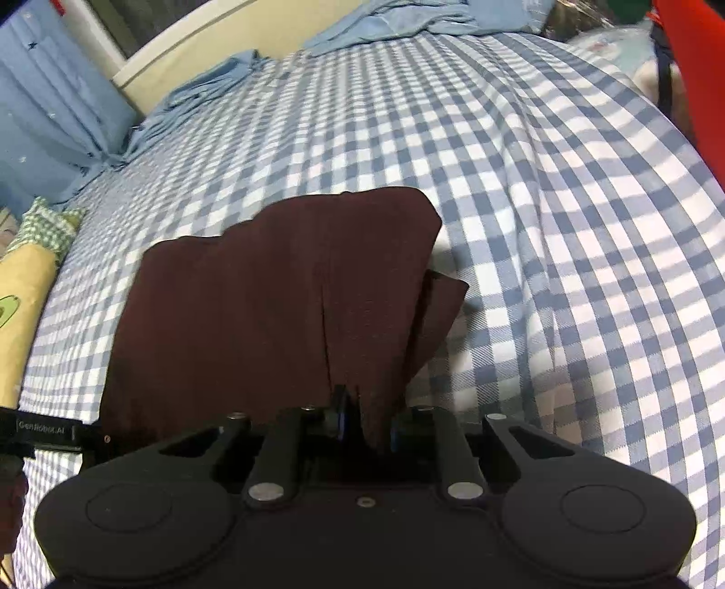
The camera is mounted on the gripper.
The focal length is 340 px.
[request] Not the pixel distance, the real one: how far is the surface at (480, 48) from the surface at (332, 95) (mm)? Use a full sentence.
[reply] The real-world distance between the surface at (480, 48) and the surface at (332, 95) is approximately 264 mm.
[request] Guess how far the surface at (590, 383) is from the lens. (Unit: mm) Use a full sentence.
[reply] From where the picture was taken, the surface at (590, 383) is about 171 mm away.
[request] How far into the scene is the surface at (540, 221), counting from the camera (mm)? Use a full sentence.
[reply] From where the picture was taken, the surface at (540, 221) is about 227 mm away.
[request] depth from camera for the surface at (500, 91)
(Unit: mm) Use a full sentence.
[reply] The surface at (500, 91) is at a depth of 313 mm.
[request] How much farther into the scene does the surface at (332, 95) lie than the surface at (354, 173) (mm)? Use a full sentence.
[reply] The difference in camera distance, the surface at (332, 95) minus the surface at (354, 173), is 133 mm.
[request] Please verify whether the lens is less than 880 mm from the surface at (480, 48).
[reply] Yes
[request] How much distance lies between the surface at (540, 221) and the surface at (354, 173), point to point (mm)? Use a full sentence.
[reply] The surface at (354, 173) lies at a distance from the surface at (540, 221) of about 202 mm.
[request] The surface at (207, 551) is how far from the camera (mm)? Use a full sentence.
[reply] The distance between the lens and the surface at (207, 551) is 39 mm.
